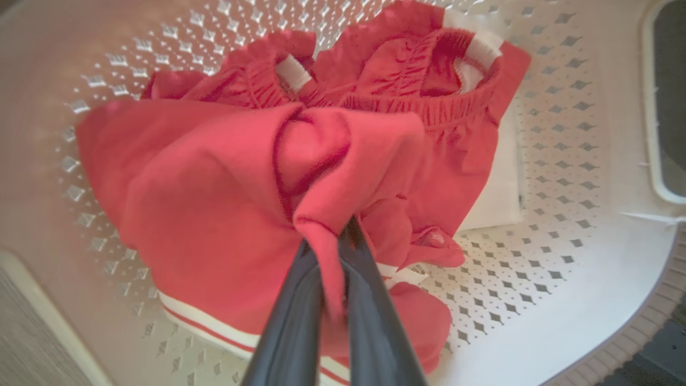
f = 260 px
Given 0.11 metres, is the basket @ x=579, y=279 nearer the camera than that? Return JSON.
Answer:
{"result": false}
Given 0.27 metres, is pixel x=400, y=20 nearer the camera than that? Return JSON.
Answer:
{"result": true}
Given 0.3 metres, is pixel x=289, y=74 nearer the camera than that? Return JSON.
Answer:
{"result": true}
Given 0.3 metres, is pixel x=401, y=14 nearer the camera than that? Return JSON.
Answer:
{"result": true}
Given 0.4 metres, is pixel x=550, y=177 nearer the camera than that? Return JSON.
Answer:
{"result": true}
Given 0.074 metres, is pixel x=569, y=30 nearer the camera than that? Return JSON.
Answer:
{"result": false}
